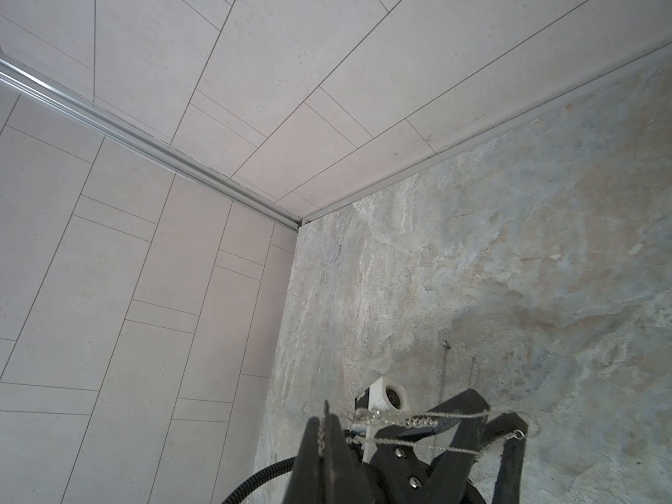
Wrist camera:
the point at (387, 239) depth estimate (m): 0.485
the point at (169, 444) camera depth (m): 0.521
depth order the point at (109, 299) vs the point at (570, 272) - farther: point at (109, 299)
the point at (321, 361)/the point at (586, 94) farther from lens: point at (321, 361)
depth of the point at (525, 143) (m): 0.365
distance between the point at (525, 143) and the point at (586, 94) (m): 0.063
